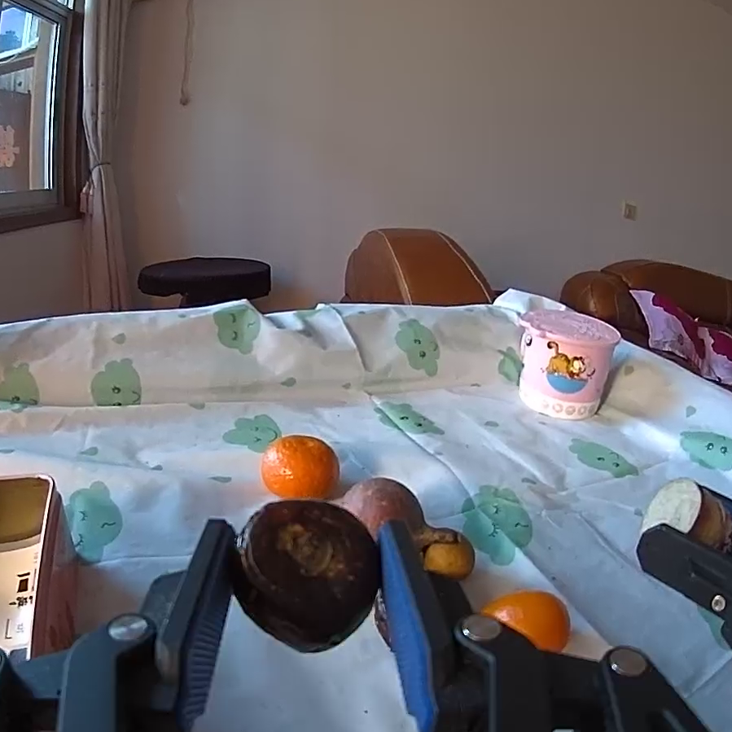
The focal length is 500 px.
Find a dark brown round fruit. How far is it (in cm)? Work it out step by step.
Location: (308, 569)
Endpoints: (239, 539), (371, 605)
Apparent span = √((371 − 239)² + (605 − 539)²) = 148 px
Physical span ≈ 3.2 cm
Distance from the camera = focal length × physical span / apparent span = 500 × 3.2 / 148 = 10.8 cm
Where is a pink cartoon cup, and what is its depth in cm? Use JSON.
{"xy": [565, 345], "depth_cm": 39.5}
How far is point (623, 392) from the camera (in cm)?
43.6
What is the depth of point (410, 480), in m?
0.313
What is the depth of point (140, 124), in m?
2.191
